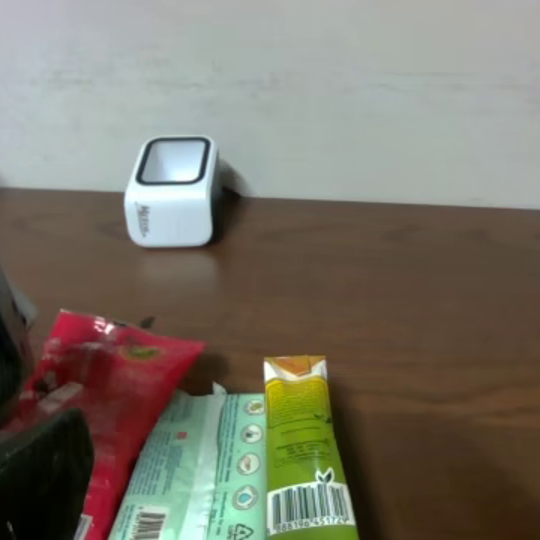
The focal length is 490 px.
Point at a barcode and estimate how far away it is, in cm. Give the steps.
Position in the image: (306, 504)
Endpoints: (267, 511), (349, 501)
Apparent size = √((349 − 267)² + (511 − 501)²) = 83 px
Actual size ≈ 3.4 cm
Depth = focal length × actual size ÷ apparent size = 490 × 3.4 ÷ 83 = 20.1 cm
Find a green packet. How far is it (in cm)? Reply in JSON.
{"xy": [170, 495], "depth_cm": 24.4}
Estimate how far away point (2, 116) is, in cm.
62.0
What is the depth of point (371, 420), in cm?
31.4
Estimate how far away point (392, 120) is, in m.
0.56
